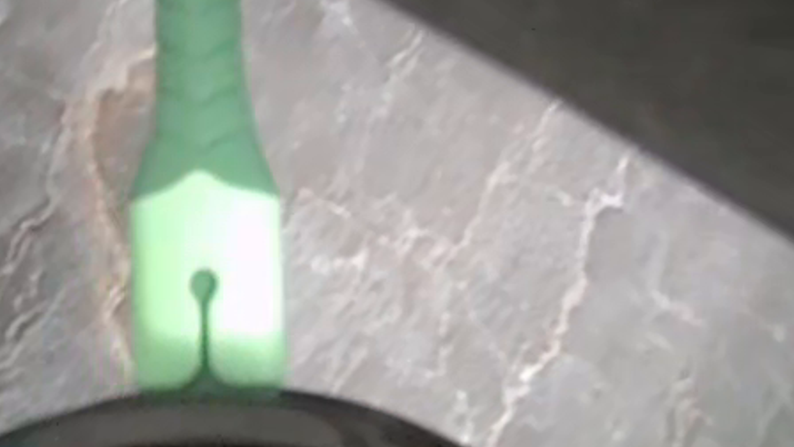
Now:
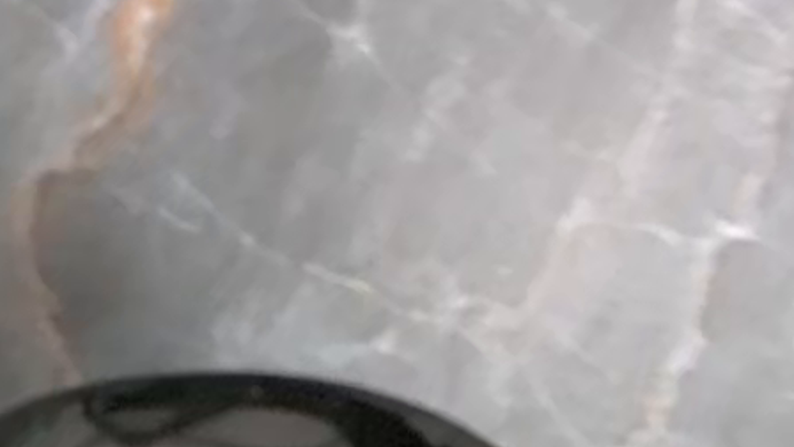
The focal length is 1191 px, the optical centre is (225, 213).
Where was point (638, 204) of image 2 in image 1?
[543, 171]
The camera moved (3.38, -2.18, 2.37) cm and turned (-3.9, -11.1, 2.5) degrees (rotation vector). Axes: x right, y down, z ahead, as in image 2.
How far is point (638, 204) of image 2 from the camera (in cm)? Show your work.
In image 1: (543, 171)
Lens distortion: small
With the camera's turn undone = (543, 171) rotated by (3.9, 11.1, -2.5) degrees = (805, 63)
Disparity in x = 805 - 638 = 167 px
Pixels from centre = 805 - 225 = 580 px
Depth = (focal length × move right - pixels from centre × move ahead) / disparity = (1191 × 3.38 - 580 × 2.37) / 167 = (4025.58 - 1374.6) / 167 = 2650.98 / 167 = 15.9 cm
